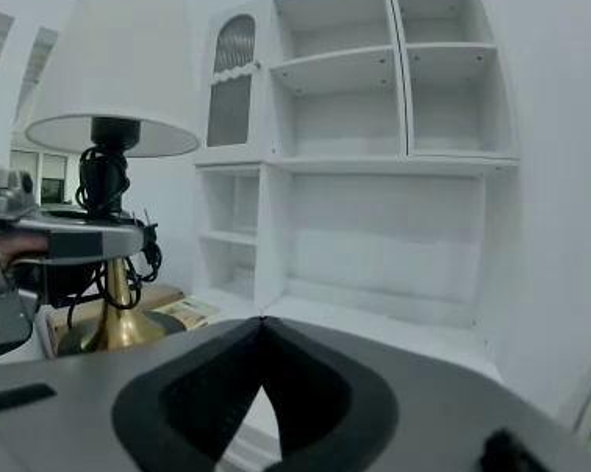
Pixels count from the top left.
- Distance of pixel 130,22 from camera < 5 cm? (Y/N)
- N
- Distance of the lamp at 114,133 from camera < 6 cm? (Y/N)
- N
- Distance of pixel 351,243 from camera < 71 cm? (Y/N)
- N
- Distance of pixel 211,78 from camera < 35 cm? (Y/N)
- N
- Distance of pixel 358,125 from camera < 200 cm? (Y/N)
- Y
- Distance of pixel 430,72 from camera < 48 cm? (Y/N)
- N
